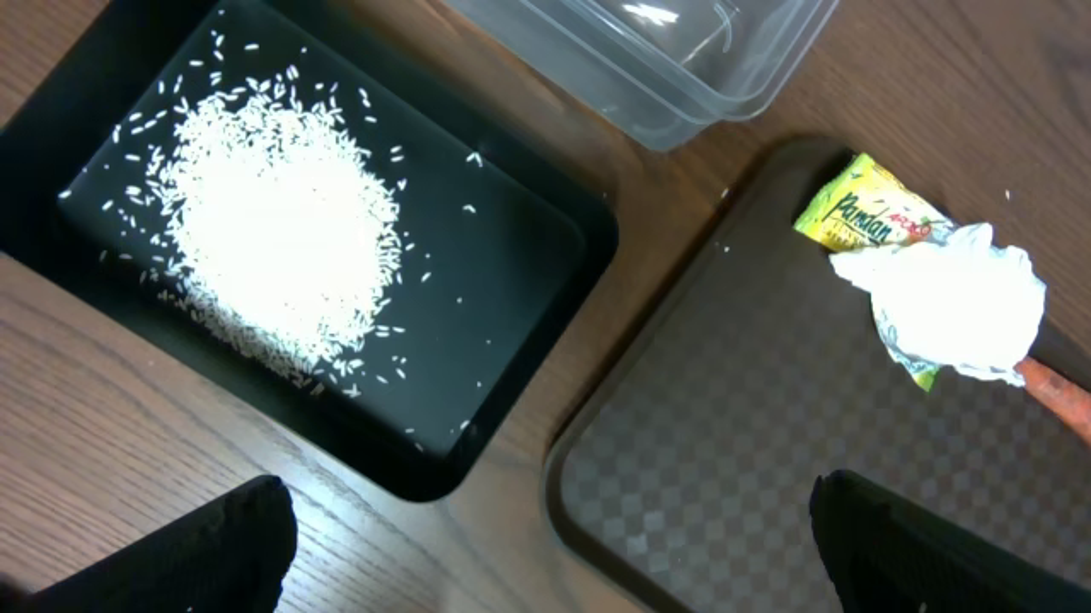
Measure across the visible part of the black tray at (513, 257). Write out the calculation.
Actual span ≈ 28.5 cm
Edge pixels: (62, 61), (543, 359)
Span in the image = √((543 − 62)² + (359 − 61)²) = 566 px
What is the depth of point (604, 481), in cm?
32.5
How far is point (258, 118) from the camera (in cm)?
30.6
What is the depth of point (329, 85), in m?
0.312
